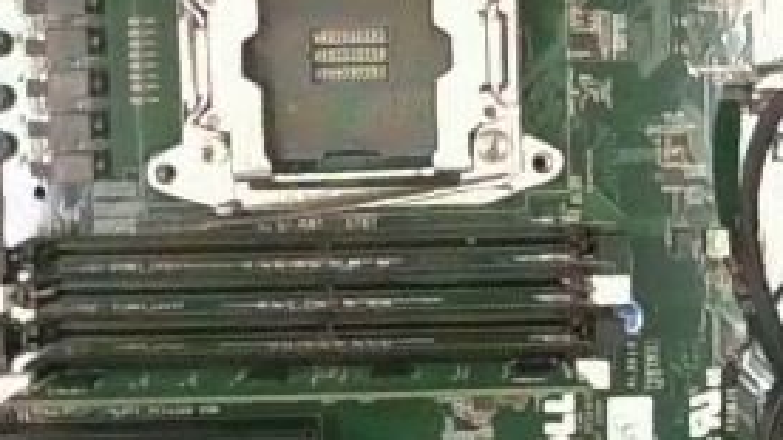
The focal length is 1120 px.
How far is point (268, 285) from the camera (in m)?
0.280
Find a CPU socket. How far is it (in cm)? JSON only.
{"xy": [341, 26], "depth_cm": 27.6}
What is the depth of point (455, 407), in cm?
28.3
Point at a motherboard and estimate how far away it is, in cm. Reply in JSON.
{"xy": [191, 97], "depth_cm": 27.7}
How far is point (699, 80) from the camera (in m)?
0.279
